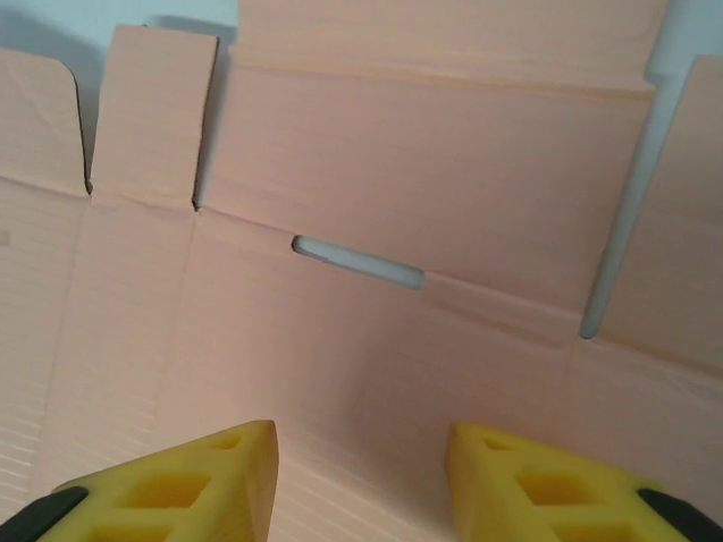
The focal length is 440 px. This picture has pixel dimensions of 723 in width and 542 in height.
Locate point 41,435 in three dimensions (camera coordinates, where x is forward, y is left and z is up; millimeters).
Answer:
(145, 106, -54)

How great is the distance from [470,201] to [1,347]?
161 millimetres

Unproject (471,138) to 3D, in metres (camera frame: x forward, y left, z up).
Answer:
(0.088, -0.022, 0.026)

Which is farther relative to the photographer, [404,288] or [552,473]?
[404,288]

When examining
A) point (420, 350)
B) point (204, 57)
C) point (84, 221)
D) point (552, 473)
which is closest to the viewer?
point (552, 473)

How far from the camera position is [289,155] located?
0.342 ft

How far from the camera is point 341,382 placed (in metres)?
0.099

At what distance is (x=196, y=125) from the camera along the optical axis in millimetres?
114

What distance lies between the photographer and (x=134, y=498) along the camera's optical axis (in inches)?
2.52

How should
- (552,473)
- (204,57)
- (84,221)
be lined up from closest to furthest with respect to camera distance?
(552,473)
(204,57)
(84,221)

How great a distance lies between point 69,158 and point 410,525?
5.53 inches

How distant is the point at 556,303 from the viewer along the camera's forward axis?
8.3 centimetres

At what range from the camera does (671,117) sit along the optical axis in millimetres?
76

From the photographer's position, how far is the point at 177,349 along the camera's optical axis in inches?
4.72

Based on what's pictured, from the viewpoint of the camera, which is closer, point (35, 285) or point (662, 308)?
point (662, 308)

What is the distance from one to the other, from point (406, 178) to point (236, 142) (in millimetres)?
46

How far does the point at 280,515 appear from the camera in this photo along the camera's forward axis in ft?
0.346

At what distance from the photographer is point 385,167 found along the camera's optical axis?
9.4cm

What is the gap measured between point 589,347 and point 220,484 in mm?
67

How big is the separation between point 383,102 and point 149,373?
0.317 ft

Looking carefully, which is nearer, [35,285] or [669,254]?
[669,254]

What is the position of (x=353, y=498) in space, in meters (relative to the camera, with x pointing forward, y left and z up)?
(0.098, 0.002, -0.051)

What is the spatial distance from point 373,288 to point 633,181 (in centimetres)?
5.3
